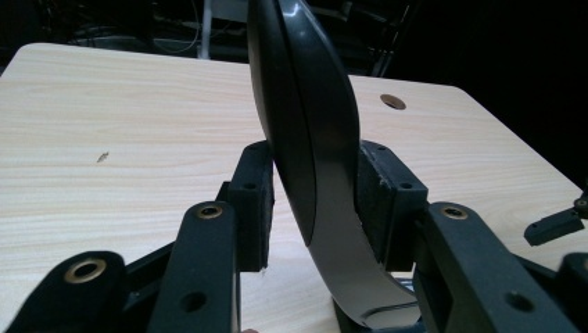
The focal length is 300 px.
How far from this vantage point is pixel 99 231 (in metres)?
0.23

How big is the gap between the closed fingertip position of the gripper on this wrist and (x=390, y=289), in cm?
7.2

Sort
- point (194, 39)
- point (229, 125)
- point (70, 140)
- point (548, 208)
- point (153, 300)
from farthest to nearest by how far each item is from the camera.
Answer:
point (194, 39) > point (548, 208) > point (229, 125) > point (70, 140) > point (153, 300)

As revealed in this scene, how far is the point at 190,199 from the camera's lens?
279mm

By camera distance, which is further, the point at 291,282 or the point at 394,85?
the point at 394,85

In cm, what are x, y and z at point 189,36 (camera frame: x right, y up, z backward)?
(-61.3, 76.6, -177.3)

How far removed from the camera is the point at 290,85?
0.08 meters

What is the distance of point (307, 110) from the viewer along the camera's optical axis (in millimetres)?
79

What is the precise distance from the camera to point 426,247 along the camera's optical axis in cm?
7.5

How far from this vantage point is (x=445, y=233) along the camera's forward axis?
0.07 m

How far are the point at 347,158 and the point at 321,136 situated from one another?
0.01 m

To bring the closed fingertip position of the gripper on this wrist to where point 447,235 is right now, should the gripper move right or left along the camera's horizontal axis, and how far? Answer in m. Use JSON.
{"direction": "right", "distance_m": 0.023}

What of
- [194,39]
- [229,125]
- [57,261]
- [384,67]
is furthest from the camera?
[194,39]

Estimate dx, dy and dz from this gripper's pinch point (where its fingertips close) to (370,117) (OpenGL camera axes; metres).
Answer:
(0.114, 0.084, -0.367)

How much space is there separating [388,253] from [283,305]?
0.17 m

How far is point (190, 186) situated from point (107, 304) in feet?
0.81

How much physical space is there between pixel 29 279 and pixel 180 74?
0.30 metres

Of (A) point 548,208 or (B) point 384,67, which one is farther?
(B) point 384,67

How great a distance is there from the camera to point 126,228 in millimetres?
243

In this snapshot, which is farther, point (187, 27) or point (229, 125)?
point (187, 27)

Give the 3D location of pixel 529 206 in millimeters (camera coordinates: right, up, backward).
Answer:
(338, -57, -425)

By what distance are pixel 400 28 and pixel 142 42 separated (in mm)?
1225

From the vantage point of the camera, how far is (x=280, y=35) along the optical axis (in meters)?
0.07

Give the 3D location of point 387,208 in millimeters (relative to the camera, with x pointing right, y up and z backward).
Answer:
(25, -11, -80)

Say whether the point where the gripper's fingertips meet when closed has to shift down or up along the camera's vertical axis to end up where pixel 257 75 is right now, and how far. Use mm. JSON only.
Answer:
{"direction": "up", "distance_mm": 32}

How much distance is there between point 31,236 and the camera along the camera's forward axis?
21.9 centimetres

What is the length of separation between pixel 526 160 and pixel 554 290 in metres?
0.58
